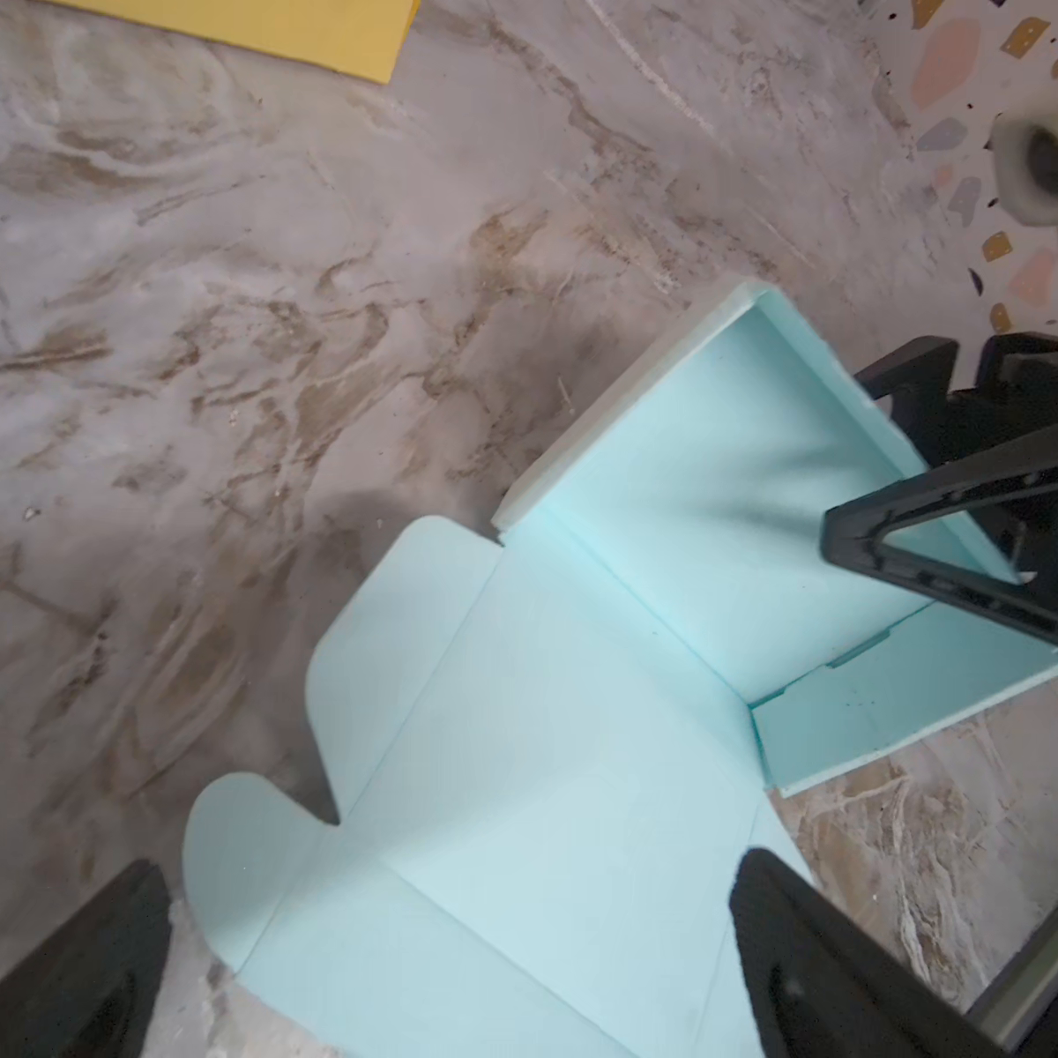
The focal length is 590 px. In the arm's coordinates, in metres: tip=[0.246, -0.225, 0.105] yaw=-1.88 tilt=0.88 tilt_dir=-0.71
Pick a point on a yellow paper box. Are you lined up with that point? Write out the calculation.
Yellow paper box: at (344, 34)
Spot straight below the gripper: (316, 847)
Gap right in the image: about -0.009 m (as if seen from straight overhead; perspective puts the point's pixel right of the landing spot)
Gap up in the image: about 0.282 m
Image right, in the arm's axes = (cos(yaw), sin(yaw)) = (cos(-1.88), sin(-1.88)) = (-0.304, -0.953)
Image up, in the arm's axes = (-sin(yaw), cos(yaw)) = (0.953, -0.304)
Move = gap right * image right + gap up * image up = -0.009 * (-0.304, -0.953) + 0.282 * (0.953, -0.304) = (0.271, -0.077) m
New position = tip + move = (0.246, -0.225) + (0.271, -0.077) = (0.517, -0.302) m
Distance to move = sqrt(0.271^2 + (-0.077)^2) = 0.282 m
Lined up (within 0.02 m)? 0.282 >= 0.02, so no
